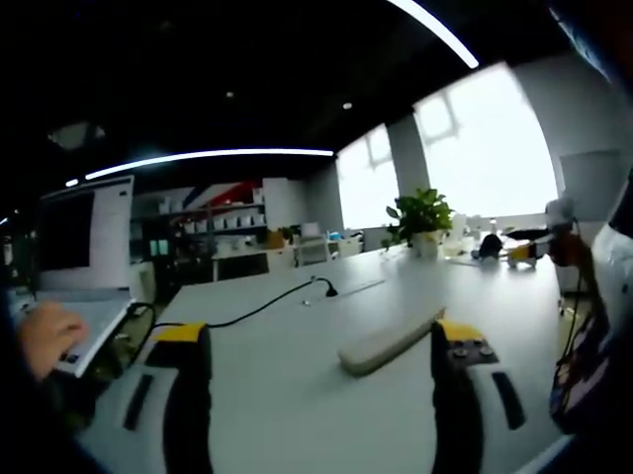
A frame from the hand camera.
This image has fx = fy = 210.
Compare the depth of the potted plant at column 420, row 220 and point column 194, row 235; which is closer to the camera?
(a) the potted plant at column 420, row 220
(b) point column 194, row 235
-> a
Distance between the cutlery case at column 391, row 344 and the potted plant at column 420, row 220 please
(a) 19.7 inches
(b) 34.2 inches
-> b
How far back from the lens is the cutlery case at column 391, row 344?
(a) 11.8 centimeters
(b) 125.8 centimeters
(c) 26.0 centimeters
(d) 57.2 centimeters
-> c
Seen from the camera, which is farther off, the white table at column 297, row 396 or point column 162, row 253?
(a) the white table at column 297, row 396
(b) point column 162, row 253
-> b
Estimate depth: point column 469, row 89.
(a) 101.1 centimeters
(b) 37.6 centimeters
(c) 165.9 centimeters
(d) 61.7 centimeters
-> c
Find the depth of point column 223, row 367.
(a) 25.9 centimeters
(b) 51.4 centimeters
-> a
